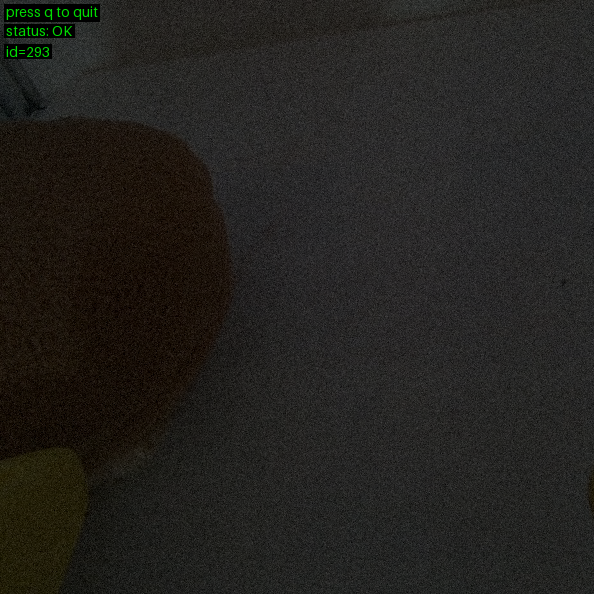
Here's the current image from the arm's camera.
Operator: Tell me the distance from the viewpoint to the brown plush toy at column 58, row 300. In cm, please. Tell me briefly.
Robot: I'd estimate 11.7cm.
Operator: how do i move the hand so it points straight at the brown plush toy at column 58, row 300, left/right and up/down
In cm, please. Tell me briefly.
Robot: 6.5cm left and 1.8cm up.
